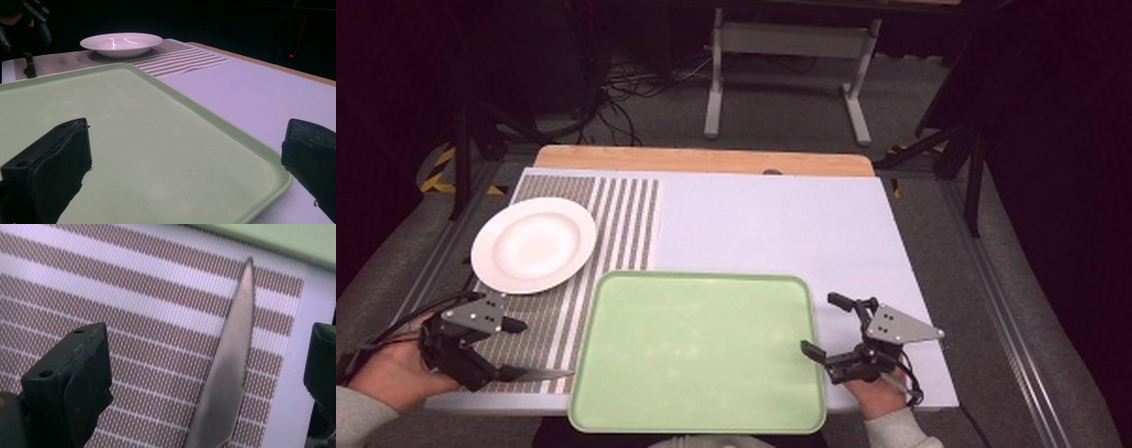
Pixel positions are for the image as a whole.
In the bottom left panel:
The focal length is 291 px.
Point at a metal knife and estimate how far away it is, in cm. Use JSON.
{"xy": [223, 386], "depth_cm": 15.0}
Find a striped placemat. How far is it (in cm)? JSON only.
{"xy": [105, 292], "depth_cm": 15.8}
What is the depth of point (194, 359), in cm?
15.4
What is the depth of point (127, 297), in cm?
15.8
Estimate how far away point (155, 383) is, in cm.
15.2
